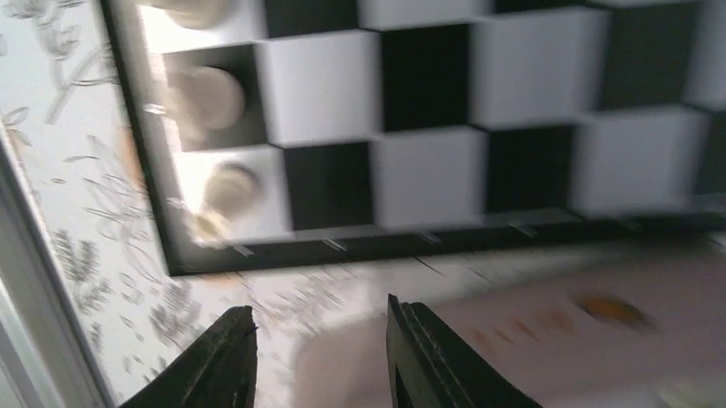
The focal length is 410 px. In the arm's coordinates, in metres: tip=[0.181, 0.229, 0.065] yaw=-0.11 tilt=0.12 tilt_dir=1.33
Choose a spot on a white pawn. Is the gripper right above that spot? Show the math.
White pawn: pixel (234, 187)
Going straight down, the gripper lands at: (329, 238)
Gap right in the image ≈ -0.030 m
Gap up in the image ≈ 0.020 m
Image right, in the arm's axes = (cos(yaw), sin(yaw)) = (cos(-0.11), sin(-0.11)) = (0.994, -0.110)
Image up, in the arm's axes = (-sin(yaw), cos(yaw)) = (0.110, 0.994)
Move = gap right * image right + gap up * image up = -0.030 * (0.994, -0.110) + 0.020 * (0.110, 0.994) = (-0.028, 0.023) m
Goal = tip + move = (0.181, 0.229) + (-0.028, 0.023) = (0.153, 0.252) m
Distance to move = sqrt((-0.028)^2 + 0.023^2) = 0.036 m
Lined up (within 0.02 m)? 0.036 >= 0.02, so no
